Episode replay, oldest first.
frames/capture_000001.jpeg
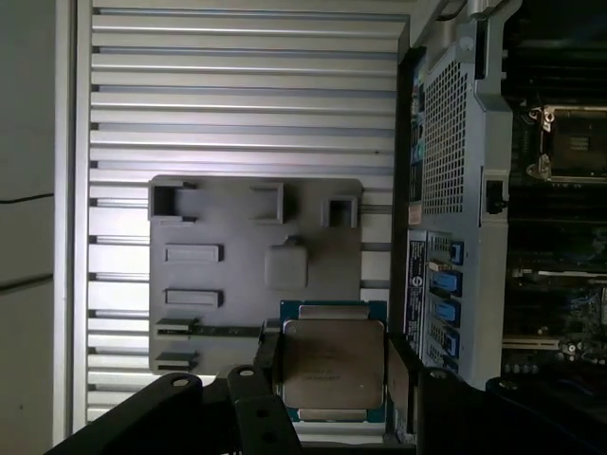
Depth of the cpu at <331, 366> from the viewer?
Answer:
Approximately 6.2 in.
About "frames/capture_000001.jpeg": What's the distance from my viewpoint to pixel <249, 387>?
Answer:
Approximately 4.1 in.
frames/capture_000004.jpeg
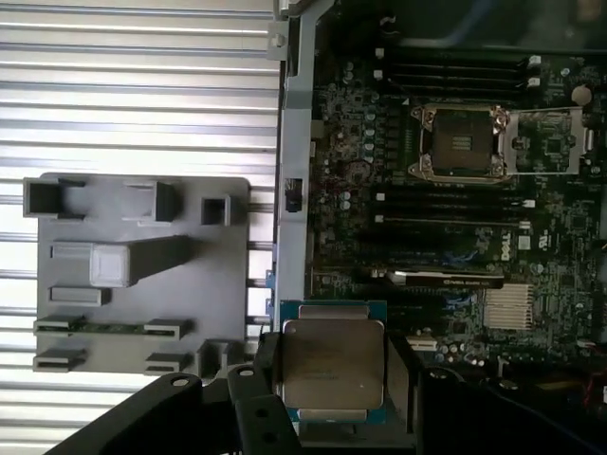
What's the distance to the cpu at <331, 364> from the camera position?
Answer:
Approximately 6.2 in.
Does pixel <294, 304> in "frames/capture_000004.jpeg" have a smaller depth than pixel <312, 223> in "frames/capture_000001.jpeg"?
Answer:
Yes.
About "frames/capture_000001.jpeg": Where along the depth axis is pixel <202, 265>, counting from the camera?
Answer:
Approximately 15.2 in.
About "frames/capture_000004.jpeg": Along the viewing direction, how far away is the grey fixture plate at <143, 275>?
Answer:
Approximately 10.9 in.
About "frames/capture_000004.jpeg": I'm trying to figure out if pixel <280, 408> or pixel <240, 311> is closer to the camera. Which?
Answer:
Pixel <280, 408>.
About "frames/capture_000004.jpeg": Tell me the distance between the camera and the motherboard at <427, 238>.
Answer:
Approximately 14.5 in.
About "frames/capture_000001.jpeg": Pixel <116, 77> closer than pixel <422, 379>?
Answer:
No.
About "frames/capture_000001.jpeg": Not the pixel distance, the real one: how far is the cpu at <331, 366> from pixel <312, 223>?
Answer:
Approximately 9.4 in.
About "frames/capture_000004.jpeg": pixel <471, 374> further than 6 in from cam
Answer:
Yes.
